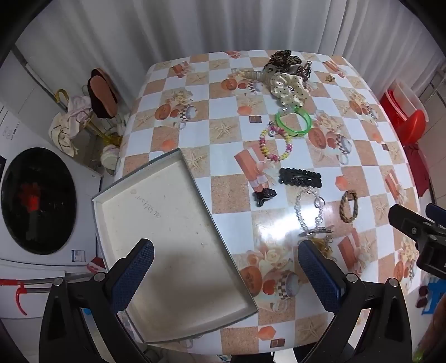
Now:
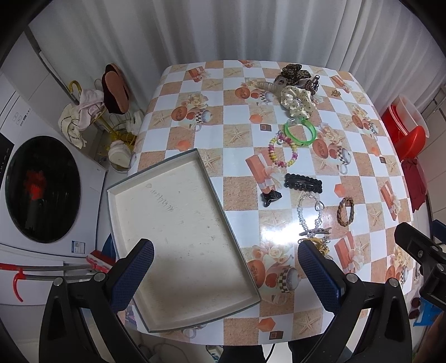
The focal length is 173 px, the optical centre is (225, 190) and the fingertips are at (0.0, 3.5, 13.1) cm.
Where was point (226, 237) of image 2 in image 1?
[216, 243]
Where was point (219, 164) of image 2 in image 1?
[206, 163]
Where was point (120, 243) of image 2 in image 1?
[109, 254]
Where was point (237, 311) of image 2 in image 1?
[233, 321]
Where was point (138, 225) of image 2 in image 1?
[126, 234]
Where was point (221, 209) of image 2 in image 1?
[209, 212]
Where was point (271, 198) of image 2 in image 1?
[264, 197]
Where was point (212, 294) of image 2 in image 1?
[207, 304]
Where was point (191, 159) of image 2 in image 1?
[175, 160]
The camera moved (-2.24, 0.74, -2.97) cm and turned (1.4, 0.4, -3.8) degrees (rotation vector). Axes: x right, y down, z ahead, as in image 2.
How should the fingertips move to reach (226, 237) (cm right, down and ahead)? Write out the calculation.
In image 1: (216, 243)
Lens distortion: small
With the camera's turn undone = (216, 243) rotated by (-1.4, -0.4, 3.8) degrees = (211, 247)
Parallax in x = 211 - 226 = -15 px
Pixels from centre = 211 - 225 = -14 px
Depth = (focal length * move right - pixels from centre * move ahead) / parallax = (173 * (-2.24) - (-14) * (-2.97)) / (-15) = (-387.52 - 41.58) / (-15) = -429.1 / (-15) = 28.6 cm
Right of the camera ~ 0.2 cm
Down from the camera ~ 8.0 cm
From the fingertips = (right, down, depth) - fingertips = (0.2, 8.0, 28.6) - (0.0, 3.5, 13.1) = (0.2, 4.5, 15.5) cm
Between the fingers? no
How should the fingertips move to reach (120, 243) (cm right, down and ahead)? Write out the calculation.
In image 1: (109, 254)
Lens distortion: too large to triangulate
Depth ~ 27.8 cm
Right of the camera ~ -20.2 cm
Down from the camera ~ 10.2 cm
From the fingertips = (right, down, depth) - fingertips = (-20.2, 10.2, 27.8) - (0.0, 3.5, 13.1) = (-20.2, 6.7, 14.7) cm
Between the fingers? no
